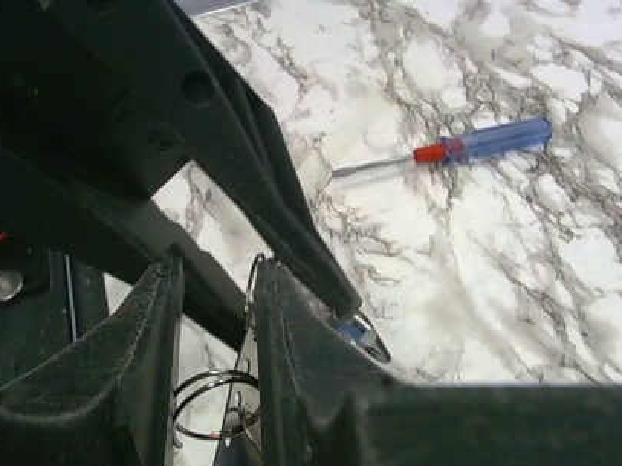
In the comparison between the spot at pixel column 477, row 25 and the spot at pixel column 598, row 119, the closer to the camera is the spot at pixel column 598, row 119.
The depth of the spot at pixel column 202, row 158 is 15 centimeters.
Measured point to point, the spot at pixel column 202, row 158 and the spot at pixel column 315, row 173 are 38 centimeters apart.
The segment joining the spot at pixel column 598, row 119 and the spot at pixel column 477, row 25 has a length of 17 centimeters.
The spot at pixel column 237, row 5 and the spot at pixel column 9, row 237 sit about 43 centimeters from each other.
The estimated depth of the spot at pixel column 9, row 237 from the camera is 50 centimeters.
From the viewpoint of this photo, the spot at pixel column 55, row 43 is 14 centimeters away.
